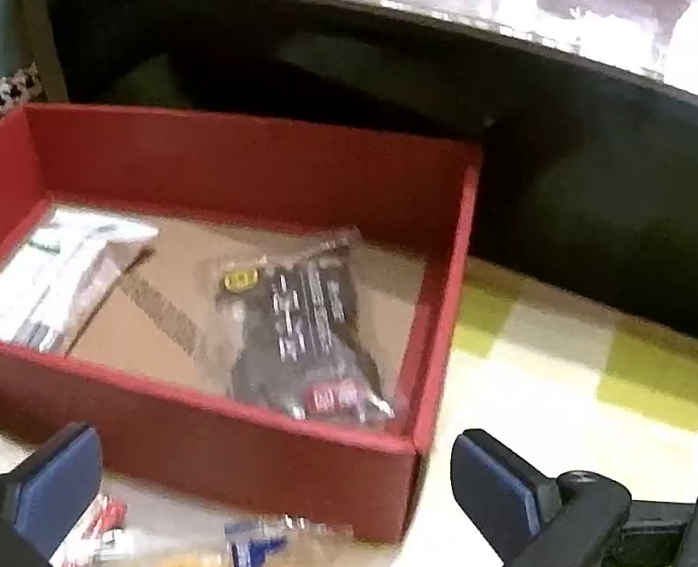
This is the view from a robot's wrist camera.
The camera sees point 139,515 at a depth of 24.5 cm.
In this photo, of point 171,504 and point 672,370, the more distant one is point 672,370.
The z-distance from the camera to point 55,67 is 43.5 cm.
